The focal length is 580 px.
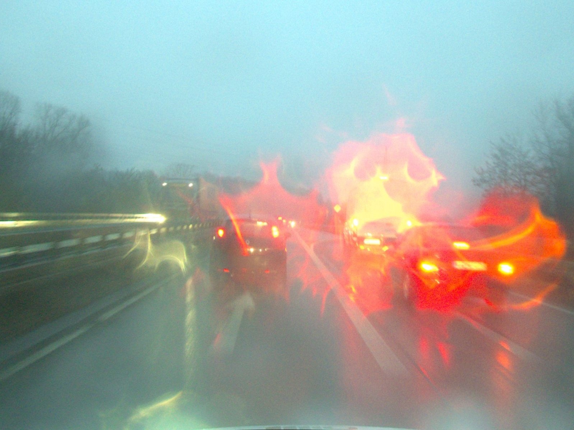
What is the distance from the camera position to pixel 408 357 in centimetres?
627

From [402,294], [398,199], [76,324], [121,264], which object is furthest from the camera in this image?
[398,199]

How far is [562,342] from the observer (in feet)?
23.3

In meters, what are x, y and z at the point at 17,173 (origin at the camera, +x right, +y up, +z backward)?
(-20.61, 3.03, -44.10)

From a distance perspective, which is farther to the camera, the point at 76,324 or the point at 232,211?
the point at 232,211

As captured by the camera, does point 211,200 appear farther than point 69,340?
Yes

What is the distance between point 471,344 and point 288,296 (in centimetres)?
355

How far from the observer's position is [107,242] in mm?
12322

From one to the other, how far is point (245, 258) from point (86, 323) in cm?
393

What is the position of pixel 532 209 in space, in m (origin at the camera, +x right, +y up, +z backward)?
(9.87, 0.20, -23.35)

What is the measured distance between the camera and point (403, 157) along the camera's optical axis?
19.0 m

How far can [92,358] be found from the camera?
6.02 metres

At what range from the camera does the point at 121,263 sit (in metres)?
13.5

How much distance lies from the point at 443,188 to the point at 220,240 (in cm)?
434

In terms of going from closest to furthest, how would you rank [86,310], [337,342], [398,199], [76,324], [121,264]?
1. [337,342]
2. [76,324]
3. [86,310]
4. [121,264]
5. [398,199]

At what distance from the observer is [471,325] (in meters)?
8.69

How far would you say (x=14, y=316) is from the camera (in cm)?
687

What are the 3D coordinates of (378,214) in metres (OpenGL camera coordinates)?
(2.99, 0.02, -18.99)

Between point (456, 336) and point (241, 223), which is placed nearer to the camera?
point (456, 336)

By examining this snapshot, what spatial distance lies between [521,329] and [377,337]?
8.90 ft

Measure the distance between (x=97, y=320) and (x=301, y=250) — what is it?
4323 mm

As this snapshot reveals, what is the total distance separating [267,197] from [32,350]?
5.67 meters

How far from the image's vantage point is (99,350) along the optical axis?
20.5 ft
